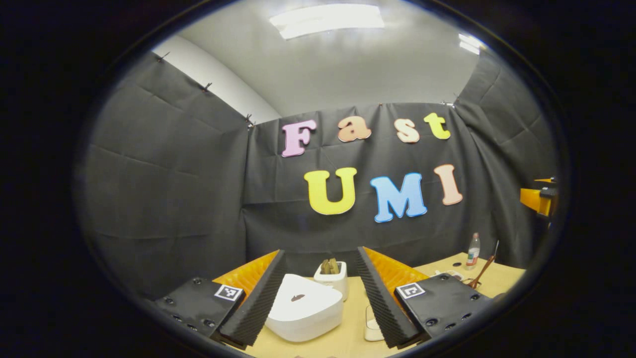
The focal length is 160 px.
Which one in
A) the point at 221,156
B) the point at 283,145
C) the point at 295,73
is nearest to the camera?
the point at 221,156

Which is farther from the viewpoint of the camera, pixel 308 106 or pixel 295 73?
pixel 308 106

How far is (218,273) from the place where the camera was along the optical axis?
0.74 m

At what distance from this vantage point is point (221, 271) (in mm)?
768

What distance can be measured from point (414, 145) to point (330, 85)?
2.14 metres

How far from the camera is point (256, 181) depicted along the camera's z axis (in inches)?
48.90

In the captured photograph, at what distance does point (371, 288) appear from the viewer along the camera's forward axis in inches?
3.53

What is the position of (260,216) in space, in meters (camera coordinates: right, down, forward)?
(-0.434, 0.304, 1.118)

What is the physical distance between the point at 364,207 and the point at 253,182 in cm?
90.2

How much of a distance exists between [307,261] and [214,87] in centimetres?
251.8

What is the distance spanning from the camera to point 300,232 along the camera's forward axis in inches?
39.71

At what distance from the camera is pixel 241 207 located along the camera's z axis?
1.17 metres

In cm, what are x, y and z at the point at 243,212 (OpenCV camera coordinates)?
(-59.8, 29.0, 116.5)

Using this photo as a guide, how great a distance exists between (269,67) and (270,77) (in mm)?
259

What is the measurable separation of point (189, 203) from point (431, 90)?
3.61 metres

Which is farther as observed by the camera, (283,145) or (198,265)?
(283,145)

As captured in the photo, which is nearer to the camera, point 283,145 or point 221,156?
point 221,156

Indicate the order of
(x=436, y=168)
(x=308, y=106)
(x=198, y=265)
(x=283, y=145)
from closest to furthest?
(x=198, y=265)
(x=436, y=168)
(x=283, y=145)
(x=308, y=106)

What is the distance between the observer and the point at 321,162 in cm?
114.8

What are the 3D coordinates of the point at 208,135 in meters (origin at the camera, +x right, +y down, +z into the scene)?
(-0.804, -0.378, 0.933)

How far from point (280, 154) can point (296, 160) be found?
163 millimetres

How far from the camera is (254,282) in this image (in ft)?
0.30

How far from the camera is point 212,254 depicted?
2.505 ft
